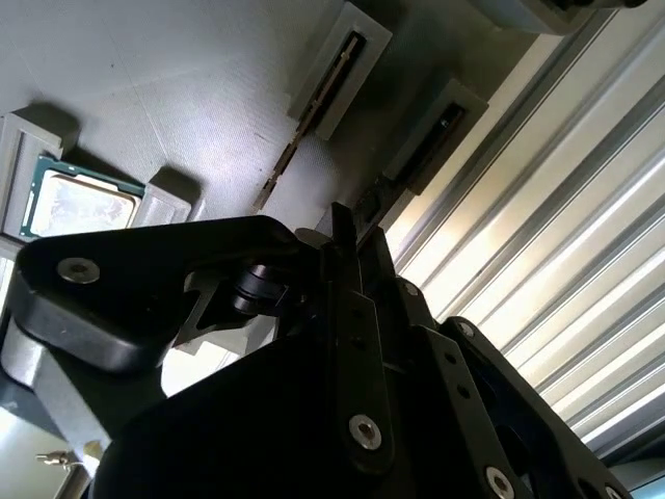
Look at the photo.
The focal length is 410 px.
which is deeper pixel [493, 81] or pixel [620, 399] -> pixel [620, 399]
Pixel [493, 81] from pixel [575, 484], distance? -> 12.3 centimetres
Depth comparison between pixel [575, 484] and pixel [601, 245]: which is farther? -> pixel [601, 245]
